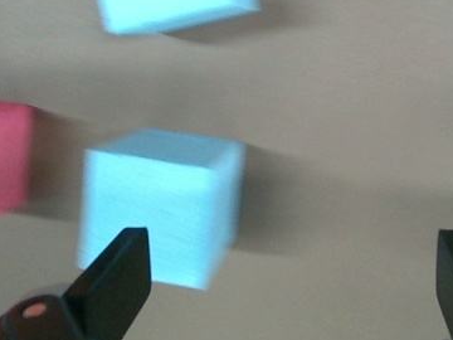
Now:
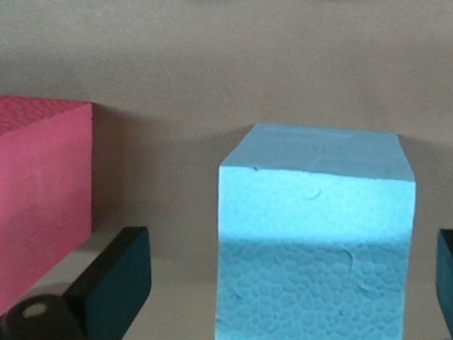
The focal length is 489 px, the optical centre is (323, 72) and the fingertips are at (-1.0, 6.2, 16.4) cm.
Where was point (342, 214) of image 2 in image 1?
[166, 187]
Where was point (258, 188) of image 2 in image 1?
[113, 166]
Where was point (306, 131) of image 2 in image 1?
[174, 134]
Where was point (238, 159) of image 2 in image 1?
[107, 147]
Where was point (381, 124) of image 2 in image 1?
[232, 134]
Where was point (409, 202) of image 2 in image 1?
[213, 183]
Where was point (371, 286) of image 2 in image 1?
[184, 235]
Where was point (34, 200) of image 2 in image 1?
out of view
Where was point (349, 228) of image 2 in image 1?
[170, 196]
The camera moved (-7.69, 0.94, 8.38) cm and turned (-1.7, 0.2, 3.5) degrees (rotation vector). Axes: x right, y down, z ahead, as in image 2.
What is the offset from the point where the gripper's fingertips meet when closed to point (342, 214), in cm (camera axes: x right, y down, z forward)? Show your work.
Match in image 1: (166, 187)
Lens distortion: small
Without the rotation = (166, 187) rotated by (1.7, -0.2, -3.5) degrees = (172, 181)
Parallax in x = 172 - 342 = -170 px
Pixels from centre = 172 - 323 = -151 px
Depth = (focal length · move right - pixels from centre · move ahead) / parallax = (489 · (-7.69) - (-151) · 8.38) / (-170) = (-3760.41 - (-1265.38)) / (-170) = -2495.03 / (-170) = 14.7 cm
Right of the camera = (x - centre x) · depth / focal length = (342 - 323) · 14.7 / 489 = 0.6 cm
Down from the camera = (y - centre y) · depth / focal length = (214 - 72) · 14.7 / 489 = 4.3 cm
From the fingertips = (right, down, depth) - fingertips = (0.6, 4.3, 14.7) - (-1.0, 6.2, 16.4) = (1.6, -1.9, -1.7) cm
Would the fingertips close on that exact spot? no
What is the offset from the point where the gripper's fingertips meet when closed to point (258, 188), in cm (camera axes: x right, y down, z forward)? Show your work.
Match in image 1: (113, 166)
Lens distortion: small
Without the rotation = (113, 166) rotated by (1.7, -0.2, -3.5) degrees = (118, 164)
Parallax in x = 118 - 258 = -140 px
Pixels from centre = 118 - 323 = -205 px
Depth = (focal length · move right - pixels from centre · move ahead) / parallax = (489 · (-7.69) - (-205) · 8.38) / (-140) = (-3760.41 - (-1717.9)) / (-140) = -2042.51 / (-140) = 14.6 cm
Right of the camera = (x - centre x) · depth / focal length = (258 - 323) · 14.6 / 489 = -1.9 cm
Down from the camera = (y - centre y) · depth / focal length = (188 - 72) · 14.6 / 489 = 3.5 cm
From the fingertips = (right, down, depth) - fingertips = (-1.9, 3.5, 14.6) - (-1.0, 6.2, 16.4) = (-0.9, -2.7, -1.8) cm
Would the fingertips close on that exact spot? no
